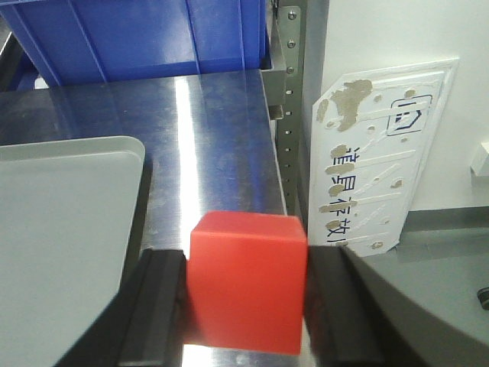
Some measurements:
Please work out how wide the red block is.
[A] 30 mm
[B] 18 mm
A
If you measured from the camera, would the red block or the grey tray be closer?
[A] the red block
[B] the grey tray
A
